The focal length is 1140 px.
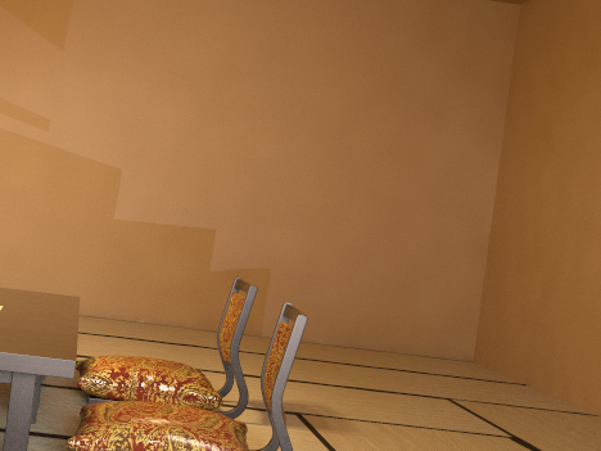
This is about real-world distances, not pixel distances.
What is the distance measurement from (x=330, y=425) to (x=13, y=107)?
3.80 meters

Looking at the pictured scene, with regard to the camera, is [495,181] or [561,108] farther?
[495,181]

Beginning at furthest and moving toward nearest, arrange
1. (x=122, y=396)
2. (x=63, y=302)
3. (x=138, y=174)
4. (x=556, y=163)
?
(x=138, y=174)
(x=556, y=163)
(x=63, y=302)
(x=122, y=396)

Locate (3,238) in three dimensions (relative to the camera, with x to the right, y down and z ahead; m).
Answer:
(-2.00, 0.09, 7.50)

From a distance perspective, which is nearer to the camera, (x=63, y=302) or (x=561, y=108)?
(x=63, y=302)

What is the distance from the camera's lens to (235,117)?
7.77 meters

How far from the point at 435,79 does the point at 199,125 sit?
5.48ft

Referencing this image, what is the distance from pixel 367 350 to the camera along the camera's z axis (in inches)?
313

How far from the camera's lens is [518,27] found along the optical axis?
8.10 m

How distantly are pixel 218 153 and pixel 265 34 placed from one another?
0.87 metres

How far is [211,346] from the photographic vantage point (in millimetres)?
6897

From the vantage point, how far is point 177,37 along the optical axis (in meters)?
7.69

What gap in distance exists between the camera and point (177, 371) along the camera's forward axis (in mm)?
4549

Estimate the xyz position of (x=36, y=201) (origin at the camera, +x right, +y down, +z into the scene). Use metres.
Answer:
(-1.78, -0.16, 7.54)

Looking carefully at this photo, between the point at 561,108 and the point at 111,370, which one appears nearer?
the point at 111,370

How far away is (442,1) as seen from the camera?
26.3 feet

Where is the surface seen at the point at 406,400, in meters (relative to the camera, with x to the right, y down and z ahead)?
(0.52, 0.87, 5.78)

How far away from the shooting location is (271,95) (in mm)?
7814

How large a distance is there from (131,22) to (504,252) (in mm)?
2940

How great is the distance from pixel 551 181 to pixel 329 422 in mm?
2975

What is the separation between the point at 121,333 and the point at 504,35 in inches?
134

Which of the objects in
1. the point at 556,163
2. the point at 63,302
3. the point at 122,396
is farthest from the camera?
the point at 556,163

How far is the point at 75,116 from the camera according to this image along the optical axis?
24.8 feet
